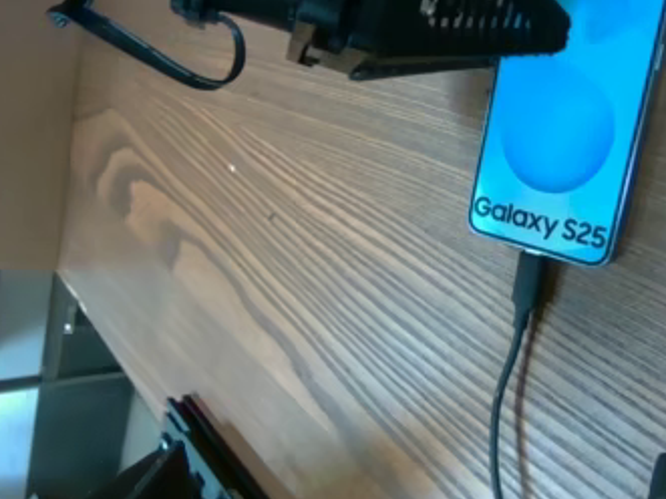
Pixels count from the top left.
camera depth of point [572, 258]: 25.6 centimetres
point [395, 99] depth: 35.5 centimetres
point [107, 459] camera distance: 304.9 centimetres
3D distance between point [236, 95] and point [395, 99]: 18.0 centimetres
